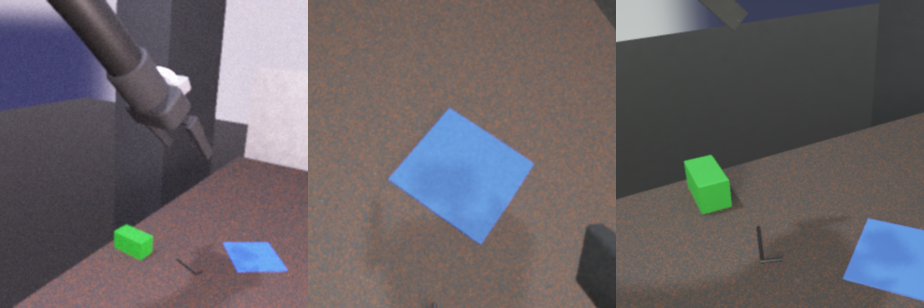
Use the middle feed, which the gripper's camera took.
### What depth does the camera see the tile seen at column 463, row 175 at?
Roughly 400 millimetres.

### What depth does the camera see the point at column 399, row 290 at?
Roughly 336 millimetres.

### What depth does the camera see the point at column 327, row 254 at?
Roughly 337 millimetres.

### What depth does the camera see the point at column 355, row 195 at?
Roughly 370 millimetres.

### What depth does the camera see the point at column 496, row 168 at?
Roughly 411 millimetres.

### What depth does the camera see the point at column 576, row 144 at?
Roughly 449 millimetres.

